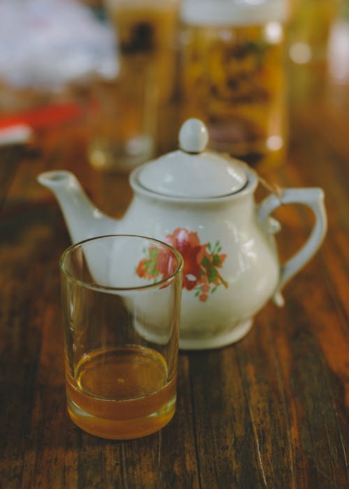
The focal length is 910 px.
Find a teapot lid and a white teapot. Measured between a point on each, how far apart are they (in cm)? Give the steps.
Teapot lid: at (192, 169), depth ~ 52.4 cm
White teapot: at (201, 234), depth ~ 52.4 cm
Offset in the image plane ~ 3.8 cm
Depth offset = 52.4 - 52.4 = 0.0 cm
Distance = sqrt(offset in the image plane**2 + depth offset**2) = sqrt(3.8**2 + 0.0**2) = 3.8 cm
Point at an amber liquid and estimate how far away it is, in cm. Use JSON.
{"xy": [121, 392], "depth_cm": 48.5}
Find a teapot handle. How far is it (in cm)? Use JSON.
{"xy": [313, 238], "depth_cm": 56.4}
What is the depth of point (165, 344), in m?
0.492
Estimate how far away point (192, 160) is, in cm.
52.9
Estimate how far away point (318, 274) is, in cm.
66.4
